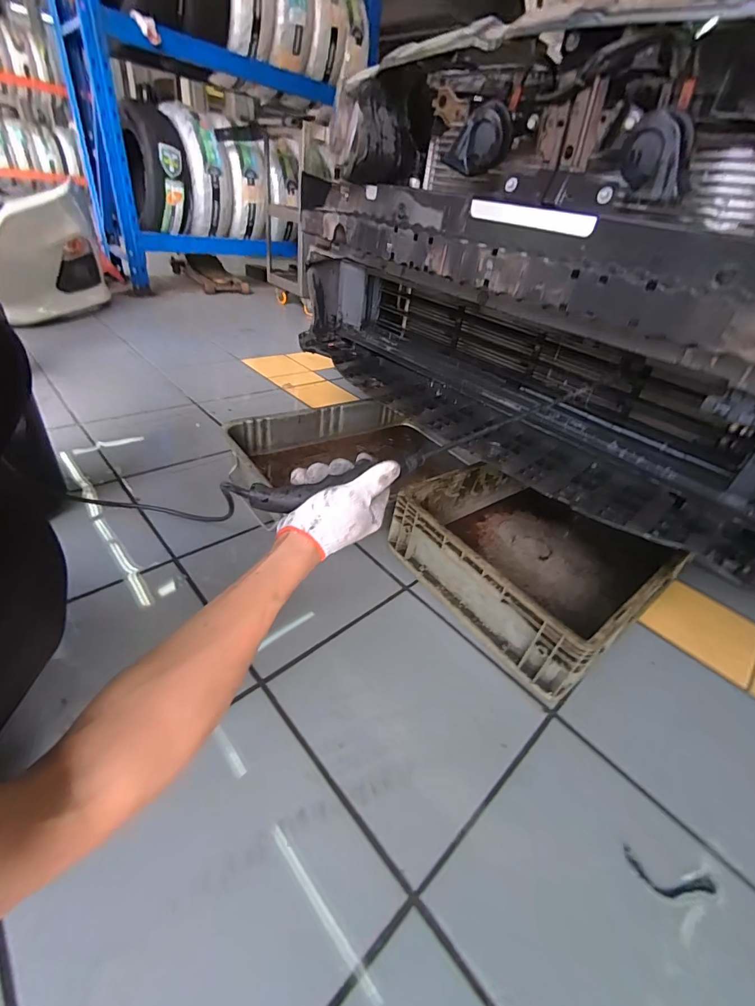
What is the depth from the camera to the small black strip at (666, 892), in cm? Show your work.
Opposite edges: (624, 857), (717, 890)
Physical size across the line of sight ≈ 11.2 cm
Size in the image = √((717 − 624)² + (890 − 857)²) = 99 px
Focal length ≈ 410 px
Distance from the camera = focal length × physical size ÷ size in the image = 410 × 11.2 ÷ 99 = 46.4 cm
